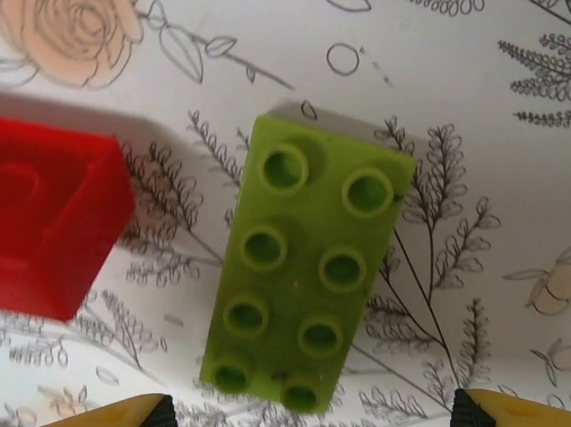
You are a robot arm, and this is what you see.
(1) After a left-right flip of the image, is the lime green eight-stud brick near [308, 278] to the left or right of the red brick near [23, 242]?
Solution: Left.
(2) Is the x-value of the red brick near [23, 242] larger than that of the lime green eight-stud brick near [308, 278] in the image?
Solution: No.
